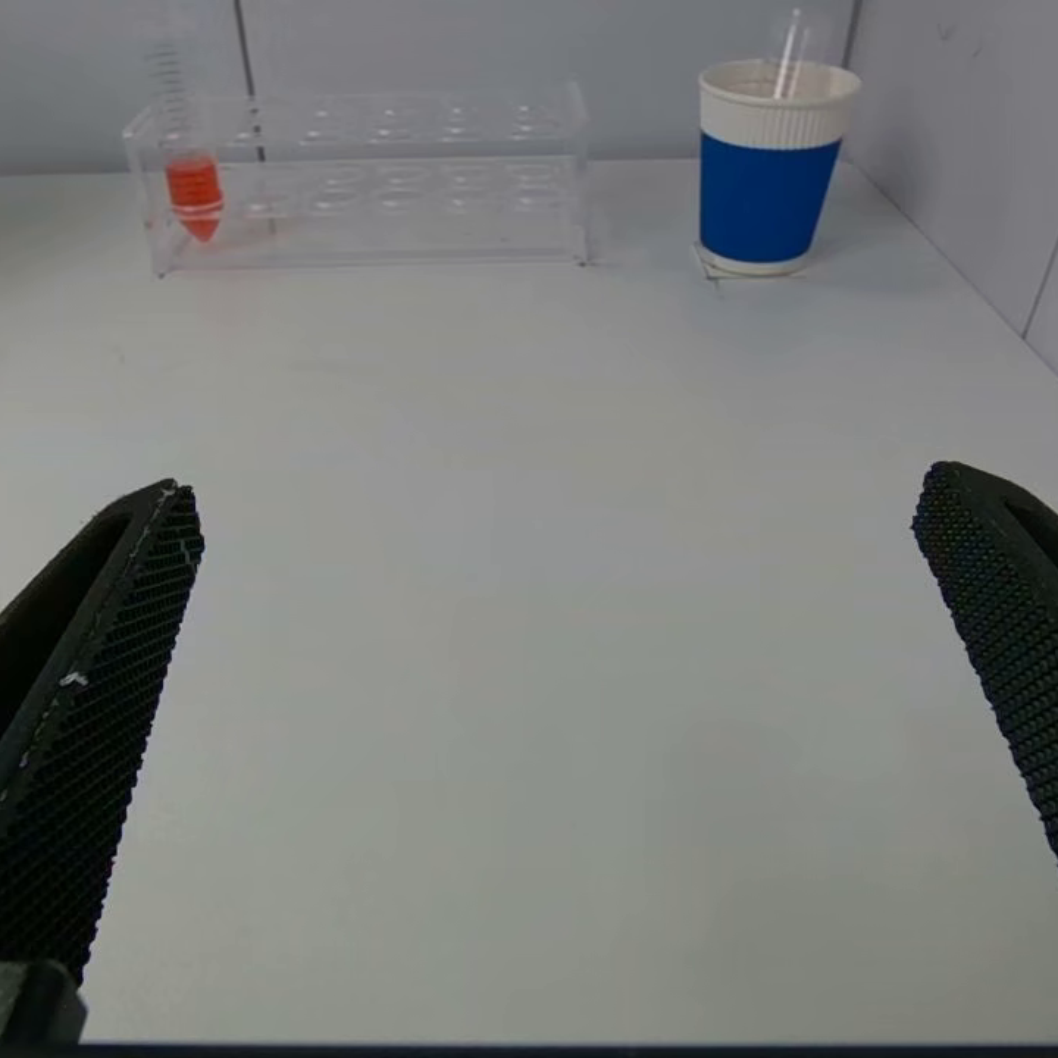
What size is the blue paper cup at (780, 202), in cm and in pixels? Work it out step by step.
Real span ≈ 8.8 cm
Endpoints: (780, 99), (780, 274)
Span in the image = 274 - 99 = 175 px
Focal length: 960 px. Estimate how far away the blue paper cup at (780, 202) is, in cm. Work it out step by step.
Distance from the camera = focal length · real span / span in the image = 960 · 8.8 / 175 = 48.3 cm
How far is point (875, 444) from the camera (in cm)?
38.2
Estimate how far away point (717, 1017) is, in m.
0.209
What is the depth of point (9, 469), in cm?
38.1
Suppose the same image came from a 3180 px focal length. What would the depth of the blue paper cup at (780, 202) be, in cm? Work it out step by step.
Distance from the camera = focal length · real span / span in the image = 3180 · 8.8 / 175 = 159.9 cm
